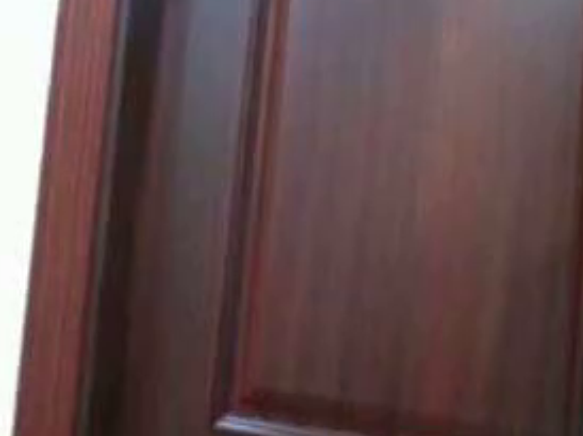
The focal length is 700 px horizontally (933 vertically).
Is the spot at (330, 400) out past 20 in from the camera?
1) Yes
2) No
1
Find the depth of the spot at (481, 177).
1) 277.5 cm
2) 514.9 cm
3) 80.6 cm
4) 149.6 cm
3
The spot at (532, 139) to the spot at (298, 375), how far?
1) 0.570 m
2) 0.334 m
2
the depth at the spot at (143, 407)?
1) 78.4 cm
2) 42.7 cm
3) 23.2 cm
1
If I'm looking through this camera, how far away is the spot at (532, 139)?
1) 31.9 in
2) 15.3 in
1
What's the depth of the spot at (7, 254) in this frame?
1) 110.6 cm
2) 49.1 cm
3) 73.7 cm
3
